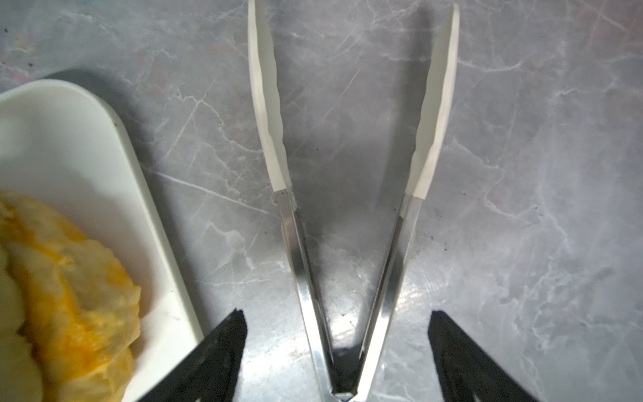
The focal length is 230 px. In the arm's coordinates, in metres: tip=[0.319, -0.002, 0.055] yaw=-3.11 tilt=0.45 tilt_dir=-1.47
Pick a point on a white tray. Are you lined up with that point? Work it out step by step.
White tray: at (68, 158)
Where the gripper would land: (336, 280)
Offset right in the picture ~ -0.155 m
Offset up in the picture ~ 0.070 m
Picture right, in the arm's axes = (cos(yaw), sin(yaw)) = (cos(-3.11), sin(-3.11)) = (-1.000, -0.032)
Picture up, in the arm's axes = (-sin(yaw), cos(yaw)) = (0.032, -1.000)
Move = offset right * picture right + offset up * picture up = -0.155 * (-1.000, -0.032) + 0.070 * (0.032, -1.000) = (0.157, -0.065) m
New position = tip + move = (0.319, -0.002) + (0.157, -0.065) = (0.476, -0.067) m
Distance to move = sqrt(0.157**2 + (-0.065)**2) = 0.170 m
Lined up (within 0.02 m)? 0.170 >= 0.02, so no
